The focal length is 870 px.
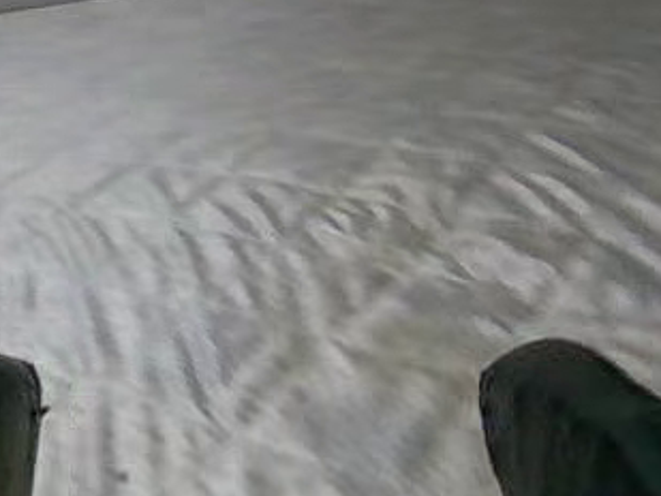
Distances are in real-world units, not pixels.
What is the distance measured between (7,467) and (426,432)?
371mm

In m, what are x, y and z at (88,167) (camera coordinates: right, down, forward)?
(-0.210, -0.070, 0.744)

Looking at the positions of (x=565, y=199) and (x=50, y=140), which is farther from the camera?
(x=50, y=140)

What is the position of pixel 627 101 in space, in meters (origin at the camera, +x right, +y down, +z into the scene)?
(0.256, -0.126, 0.818)

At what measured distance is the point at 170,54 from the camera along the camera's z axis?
3.304ft

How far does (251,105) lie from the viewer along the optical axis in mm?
850

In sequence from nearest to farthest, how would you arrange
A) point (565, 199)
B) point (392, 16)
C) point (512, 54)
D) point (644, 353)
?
point (644, 353), point (565, 199), point (512, 54), point (392, 16)

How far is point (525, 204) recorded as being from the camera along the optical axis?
0.653m

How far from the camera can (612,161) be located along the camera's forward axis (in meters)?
0.712

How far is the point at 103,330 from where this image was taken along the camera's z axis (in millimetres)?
527

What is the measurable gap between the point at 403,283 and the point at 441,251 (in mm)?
48

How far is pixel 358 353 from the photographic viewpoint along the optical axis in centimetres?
50.1

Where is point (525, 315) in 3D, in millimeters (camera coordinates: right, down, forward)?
(112, 40, 529)

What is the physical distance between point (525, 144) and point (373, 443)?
386 millimetres

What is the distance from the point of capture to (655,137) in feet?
2.448

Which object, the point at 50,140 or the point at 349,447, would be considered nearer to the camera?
the point at 349,447

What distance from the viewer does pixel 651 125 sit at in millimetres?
773

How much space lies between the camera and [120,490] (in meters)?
0.406

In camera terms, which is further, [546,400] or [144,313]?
[144,313]

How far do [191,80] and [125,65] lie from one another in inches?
4.19

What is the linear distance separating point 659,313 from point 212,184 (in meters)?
0.343

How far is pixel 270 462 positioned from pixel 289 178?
328mm

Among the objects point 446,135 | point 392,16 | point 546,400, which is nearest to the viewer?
point 546,400
